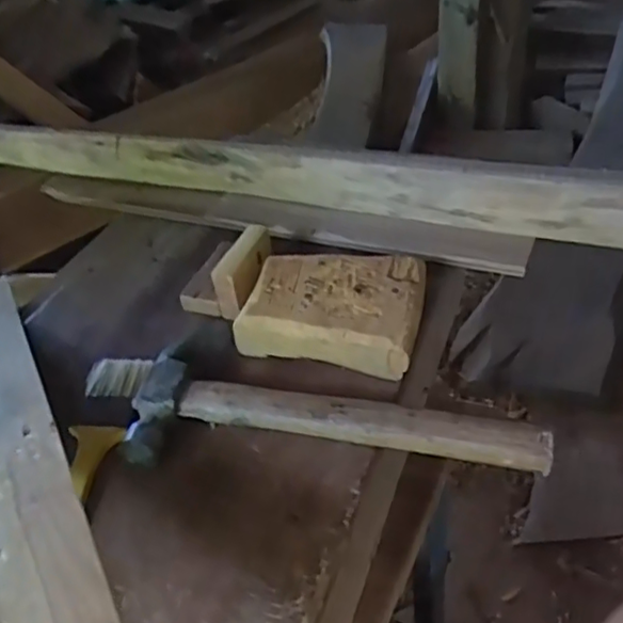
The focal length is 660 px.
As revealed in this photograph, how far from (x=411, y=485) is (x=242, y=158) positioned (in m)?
0.36

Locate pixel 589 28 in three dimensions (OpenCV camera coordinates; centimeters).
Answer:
(80.0, -81.5, 189.1)

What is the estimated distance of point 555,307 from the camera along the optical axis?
143.5cm

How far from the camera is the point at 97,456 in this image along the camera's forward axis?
0.45 meters

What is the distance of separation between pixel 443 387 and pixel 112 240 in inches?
37.52

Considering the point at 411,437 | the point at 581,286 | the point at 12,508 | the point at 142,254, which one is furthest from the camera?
the point at 581,286

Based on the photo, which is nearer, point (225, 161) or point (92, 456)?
point (92, 456)

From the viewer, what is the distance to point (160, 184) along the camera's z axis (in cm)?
71.4

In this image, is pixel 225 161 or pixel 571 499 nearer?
pixel 225 161

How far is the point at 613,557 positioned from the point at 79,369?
98.5cm

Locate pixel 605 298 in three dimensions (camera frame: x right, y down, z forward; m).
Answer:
(0.644, -0.029, 1.439)

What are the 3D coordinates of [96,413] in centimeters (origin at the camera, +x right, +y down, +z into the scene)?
(-15.7, 7.5, 48.1)

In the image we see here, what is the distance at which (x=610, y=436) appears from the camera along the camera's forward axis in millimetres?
1276

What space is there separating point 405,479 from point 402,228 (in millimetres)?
222

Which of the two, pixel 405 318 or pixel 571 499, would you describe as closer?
pixel 405 318

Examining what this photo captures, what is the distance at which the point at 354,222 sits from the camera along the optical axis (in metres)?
0.62

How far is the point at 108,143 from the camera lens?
71.9cm

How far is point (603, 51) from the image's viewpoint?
2.02 m

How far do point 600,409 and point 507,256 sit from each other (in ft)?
2.92

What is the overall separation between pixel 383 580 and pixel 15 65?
2.52m

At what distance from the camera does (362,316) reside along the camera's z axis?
0.48 meters

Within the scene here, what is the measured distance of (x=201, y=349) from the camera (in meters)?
0.51

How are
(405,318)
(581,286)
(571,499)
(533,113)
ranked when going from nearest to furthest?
(405,318) → (571,499) → (581,286) → (533,113)
